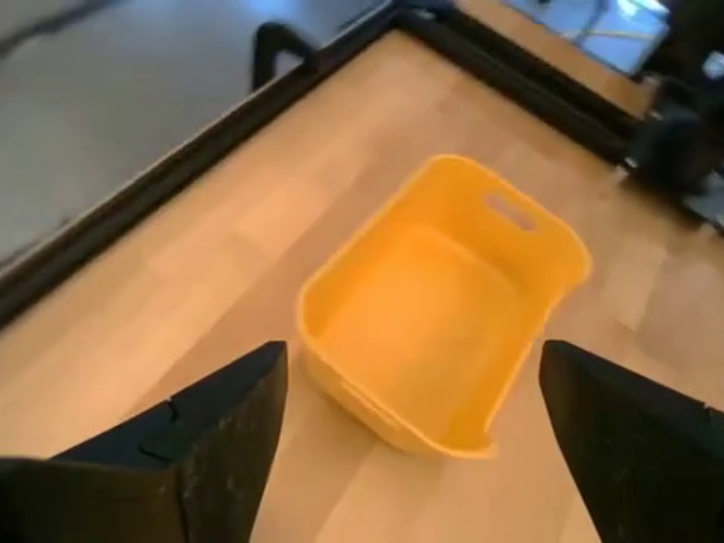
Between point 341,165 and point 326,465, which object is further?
point 341,165

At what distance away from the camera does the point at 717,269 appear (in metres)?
0.505

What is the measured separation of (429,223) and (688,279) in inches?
10.97

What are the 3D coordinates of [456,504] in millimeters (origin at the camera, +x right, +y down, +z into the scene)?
(63, 157, 326)

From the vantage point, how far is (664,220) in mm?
523

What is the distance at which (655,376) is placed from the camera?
1.372 feet

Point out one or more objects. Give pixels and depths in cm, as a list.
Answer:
- empty yellow-orange plastic tray (441, 323): 39.1 cm

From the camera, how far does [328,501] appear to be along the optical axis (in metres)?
0.308

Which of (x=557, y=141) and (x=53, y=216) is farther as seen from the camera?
(x=53, y=216)

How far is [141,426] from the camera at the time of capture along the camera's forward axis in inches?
2.59

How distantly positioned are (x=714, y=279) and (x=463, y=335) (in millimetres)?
300

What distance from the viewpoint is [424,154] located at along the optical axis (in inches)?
19.18

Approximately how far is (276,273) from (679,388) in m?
0.355

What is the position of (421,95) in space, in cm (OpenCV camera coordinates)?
(6.5, -19.1, 53.2)

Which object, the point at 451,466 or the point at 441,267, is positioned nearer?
the point at 451,466

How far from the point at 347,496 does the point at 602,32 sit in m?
0.711

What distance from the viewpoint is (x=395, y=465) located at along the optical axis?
12.97 inches

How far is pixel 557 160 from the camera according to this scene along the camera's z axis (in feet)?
1.744
